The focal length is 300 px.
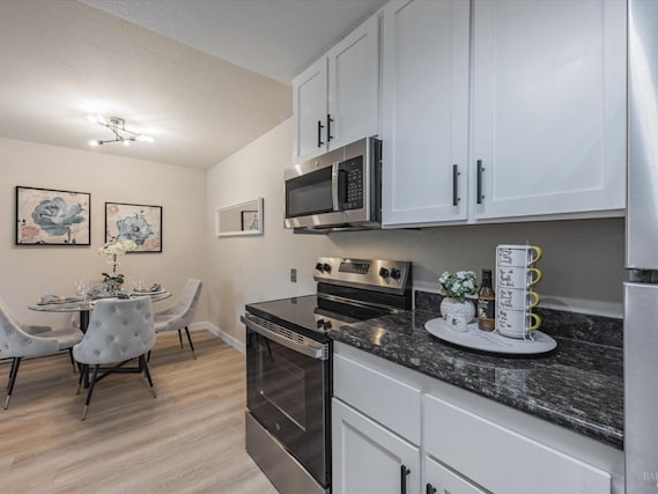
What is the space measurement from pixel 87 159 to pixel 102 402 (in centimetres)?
287

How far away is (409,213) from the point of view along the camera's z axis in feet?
4.37

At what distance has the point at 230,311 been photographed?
379 centimetres

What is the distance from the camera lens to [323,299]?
2063mm

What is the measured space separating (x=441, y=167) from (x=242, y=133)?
248cm

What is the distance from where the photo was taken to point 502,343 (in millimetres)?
1026

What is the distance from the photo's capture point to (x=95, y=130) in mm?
2937

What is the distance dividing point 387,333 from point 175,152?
3.64 metres

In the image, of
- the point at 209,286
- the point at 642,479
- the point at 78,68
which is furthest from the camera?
the point at 209,286

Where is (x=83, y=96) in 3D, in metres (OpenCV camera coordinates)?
(-1.91, -1.16, 2.26)

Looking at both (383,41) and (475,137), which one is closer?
(475,137)

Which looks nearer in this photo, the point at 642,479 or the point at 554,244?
the point at 642,479

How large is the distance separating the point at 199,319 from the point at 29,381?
1.94 meters

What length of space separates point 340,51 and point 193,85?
4.01ft

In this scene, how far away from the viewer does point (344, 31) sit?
1.53m

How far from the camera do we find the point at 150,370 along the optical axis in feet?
9.90

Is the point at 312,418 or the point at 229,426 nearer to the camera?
the point at 312,418

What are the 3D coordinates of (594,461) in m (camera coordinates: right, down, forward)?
(0.53, 0.43, 0.64)

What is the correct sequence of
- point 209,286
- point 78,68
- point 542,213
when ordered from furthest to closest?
point 209,286
point 78,68
point 542,213

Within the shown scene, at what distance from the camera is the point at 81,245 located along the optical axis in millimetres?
3559

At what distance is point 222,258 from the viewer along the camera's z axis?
13.3 ft

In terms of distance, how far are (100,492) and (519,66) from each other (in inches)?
104

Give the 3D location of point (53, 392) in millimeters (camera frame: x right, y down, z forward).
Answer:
(-2375, 1255, 2499)
